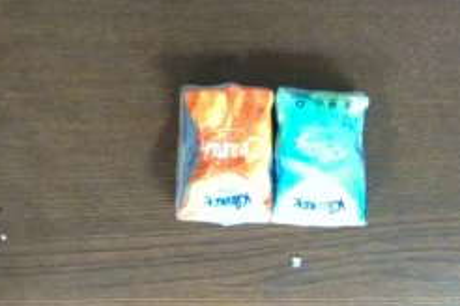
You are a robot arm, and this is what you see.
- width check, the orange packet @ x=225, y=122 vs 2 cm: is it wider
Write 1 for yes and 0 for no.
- 1
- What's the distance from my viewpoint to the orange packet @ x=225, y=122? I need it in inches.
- The orange packet @ x=225, y=122 sits about 12.9 in away.
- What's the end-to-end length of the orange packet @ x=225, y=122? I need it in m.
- close to 0.076 m
